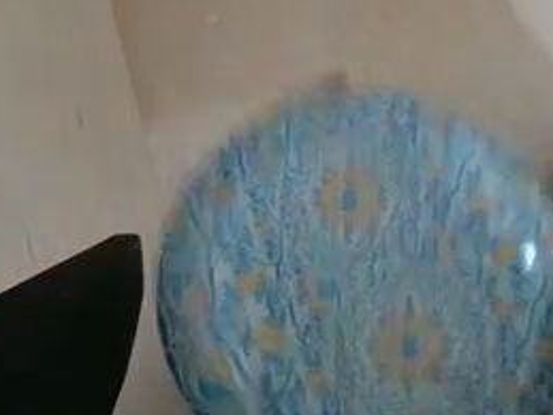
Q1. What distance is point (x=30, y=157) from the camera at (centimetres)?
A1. 15.5 centimetres

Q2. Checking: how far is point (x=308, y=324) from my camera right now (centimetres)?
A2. 9.2 centimetres

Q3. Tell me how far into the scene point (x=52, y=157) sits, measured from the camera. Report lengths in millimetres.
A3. 154 millimetres

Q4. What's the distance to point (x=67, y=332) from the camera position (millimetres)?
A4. 81 millimetres

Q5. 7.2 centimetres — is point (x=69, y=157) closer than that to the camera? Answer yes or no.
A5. no

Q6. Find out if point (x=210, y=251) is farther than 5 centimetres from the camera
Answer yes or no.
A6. yes

